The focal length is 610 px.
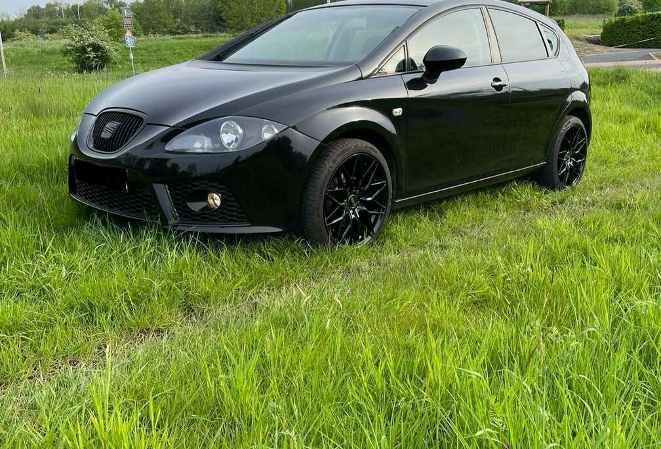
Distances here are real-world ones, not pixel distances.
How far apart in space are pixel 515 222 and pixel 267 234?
1.99 metres

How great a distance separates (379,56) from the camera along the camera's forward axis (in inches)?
155

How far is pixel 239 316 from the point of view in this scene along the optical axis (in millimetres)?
2773

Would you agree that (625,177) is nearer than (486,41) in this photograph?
No

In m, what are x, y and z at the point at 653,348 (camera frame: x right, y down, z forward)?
(1.17, 0.45, 2.23)

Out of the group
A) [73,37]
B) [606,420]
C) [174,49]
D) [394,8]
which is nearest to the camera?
[606,420]

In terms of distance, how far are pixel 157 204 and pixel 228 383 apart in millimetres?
1613

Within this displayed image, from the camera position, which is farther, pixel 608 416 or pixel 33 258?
pixel 33 258

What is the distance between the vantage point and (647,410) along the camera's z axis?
194 cm

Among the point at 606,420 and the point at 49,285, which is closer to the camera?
the point at 606,420

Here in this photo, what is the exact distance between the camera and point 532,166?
5.23 m

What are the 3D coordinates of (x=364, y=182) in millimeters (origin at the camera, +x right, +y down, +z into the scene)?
(208, -256, 3781)

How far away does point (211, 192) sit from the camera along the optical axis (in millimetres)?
3346

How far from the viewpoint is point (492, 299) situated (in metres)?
2.85

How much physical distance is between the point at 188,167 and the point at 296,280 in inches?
33.1

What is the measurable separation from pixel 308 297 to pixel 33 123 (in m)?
5.67

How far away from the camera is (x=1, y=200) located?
3.93 metres

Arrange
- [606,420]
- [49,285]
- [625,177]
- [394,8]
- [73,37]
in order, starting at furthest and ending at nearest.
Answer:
[73,37], [625,177], [394,8], [49,285], [606,420]

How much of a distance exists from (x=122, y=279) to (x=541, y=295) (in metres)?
1.97

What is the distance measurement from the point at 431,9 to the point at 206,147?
2.01m

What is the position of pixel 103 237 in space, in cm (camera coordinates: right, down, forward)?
(-128, 7, 347)

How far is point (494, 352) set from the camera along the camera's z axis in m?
2.20

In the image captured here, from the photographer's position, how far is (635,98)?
33.3ft
